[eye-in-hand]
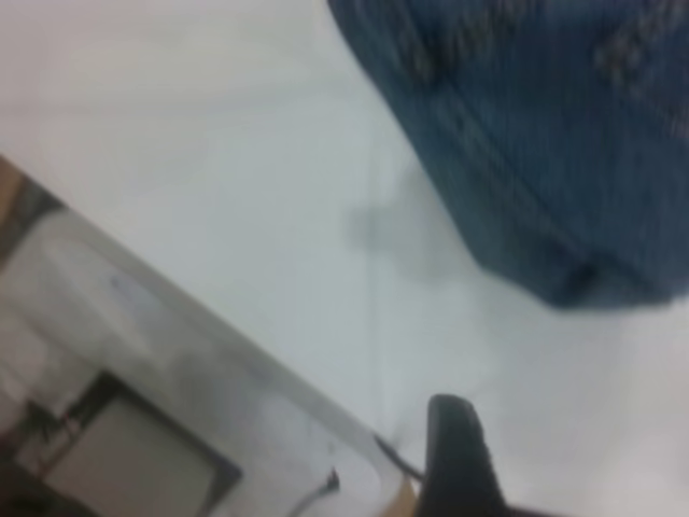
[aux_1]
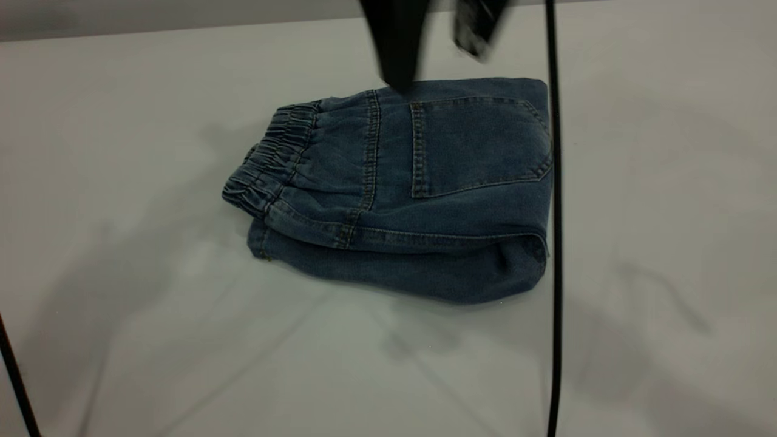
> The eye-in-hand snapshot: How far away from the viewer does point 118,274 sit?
35.7 cm
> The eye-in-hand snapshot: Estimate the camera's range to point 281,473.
38.8 cm
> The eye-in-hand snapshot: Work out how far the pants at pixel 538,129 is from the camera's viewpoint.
30.3 cm
